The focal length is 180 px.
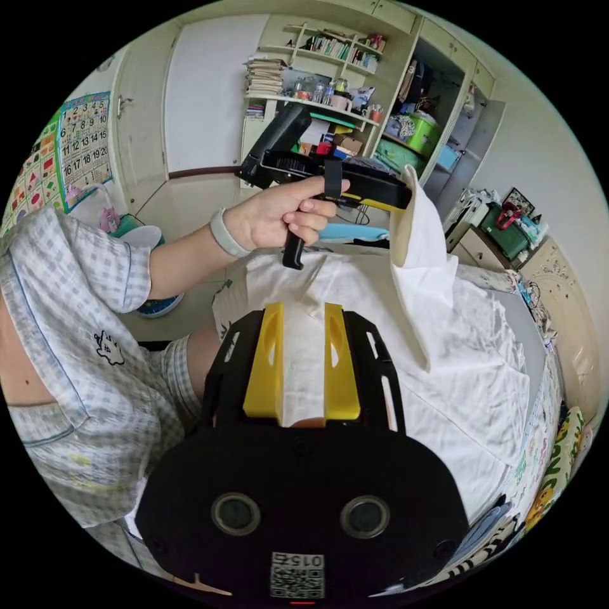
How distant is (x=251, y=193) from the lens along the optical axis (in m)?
1.394

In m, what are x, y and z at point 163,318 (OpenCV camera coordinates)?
(-0.644, 0.045, 0.664)

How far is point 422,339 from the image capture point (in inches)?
8.30

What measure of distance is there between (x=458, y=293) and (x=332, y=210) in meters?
0.357

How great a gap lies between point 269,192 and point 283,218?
3.5cm

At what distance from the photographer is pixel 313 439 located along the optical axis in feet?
0.149

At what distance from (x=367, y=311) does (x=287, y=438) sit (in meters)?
0.207

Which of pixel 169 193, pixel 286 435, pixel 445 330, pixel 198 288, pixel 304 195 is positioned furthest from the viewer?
pixel 169 193

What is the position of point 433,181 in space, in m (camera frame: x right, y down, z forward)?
(1.621, -1.601, 1.569)

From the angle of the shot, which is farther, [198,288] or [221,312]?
[198,288]

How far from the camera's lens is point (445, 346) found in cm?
22.2

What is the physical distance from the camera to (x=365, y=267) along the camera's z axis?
0.930 feet

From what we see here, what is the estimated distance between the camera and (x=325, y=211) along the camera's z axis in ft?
0.607

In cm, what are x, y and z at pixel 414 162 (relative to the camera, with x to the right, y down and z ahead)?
(117.0, -155.3, 132.1)

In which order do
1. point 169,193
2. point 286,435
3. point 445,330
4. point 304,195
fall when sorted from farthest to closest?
point 169,193 > point 445,330 > point 304,195 > point 286,435

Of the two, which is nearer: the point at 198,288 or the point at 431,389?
the point at 431,389

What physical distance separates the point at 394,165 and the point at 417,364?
2.119 m

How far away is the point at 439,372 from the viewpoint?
19.6 centimetres

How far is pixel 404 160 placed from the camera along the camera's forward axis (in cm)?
131.9

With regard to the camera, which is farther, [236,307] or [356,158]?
[356,158]

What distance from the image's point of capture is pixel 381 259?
30.6 centimetres

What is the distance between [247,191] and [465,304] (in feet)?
5.815

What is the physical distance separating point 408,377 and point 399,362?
0.022m
